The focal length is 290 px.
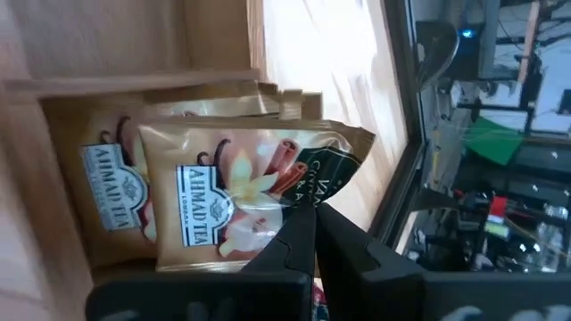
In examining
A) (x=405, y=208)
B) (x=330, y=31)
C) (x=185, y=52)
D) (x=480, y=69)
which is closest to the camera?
(x=185, y=52)

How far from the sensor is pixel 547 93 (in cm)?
289.0

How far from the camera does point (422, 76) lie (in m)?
0.33

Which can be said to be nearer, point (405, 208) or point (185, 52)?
point (185, 52)

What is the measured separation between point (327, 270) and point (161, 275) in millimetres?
57

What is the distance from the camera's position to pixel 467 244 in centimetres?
354.2

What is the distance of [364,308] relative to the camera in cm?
5.6

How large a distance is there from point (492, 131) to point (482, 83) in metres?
0.64

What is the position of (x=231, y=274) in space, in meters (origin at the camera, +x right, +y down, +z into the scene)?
(-0.007, 0.014, 0.037)

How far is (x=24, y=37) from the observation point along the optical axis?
9.0cm

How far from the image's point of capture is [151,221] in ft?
0.34

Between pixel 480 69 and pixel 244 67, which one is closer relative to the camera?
pixel 244 67

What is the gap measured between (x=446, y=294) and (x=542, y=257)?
13.686 feet

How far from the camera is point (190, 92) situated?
90 mm

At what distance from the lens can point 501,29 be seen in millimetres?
2759

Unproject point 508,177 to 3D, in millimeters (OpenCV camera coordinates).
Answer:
(2779, 201, 3619)

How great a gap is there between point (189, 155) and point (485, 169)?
4.57m
